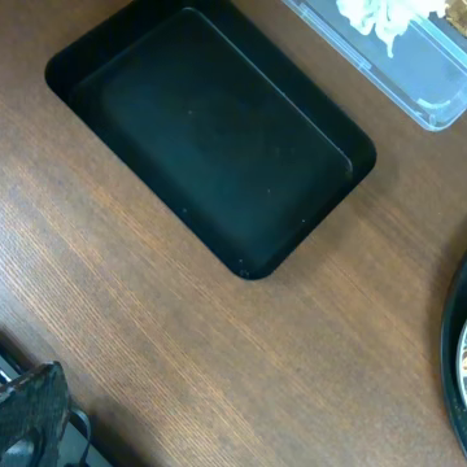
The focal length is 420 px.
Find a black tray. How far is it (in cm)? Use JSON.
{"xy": [232, 136], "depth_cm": 42.7}
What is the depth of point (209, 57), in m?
0.44
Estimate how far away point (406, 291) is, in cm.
43.1
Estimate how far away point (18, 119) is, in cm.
39.1
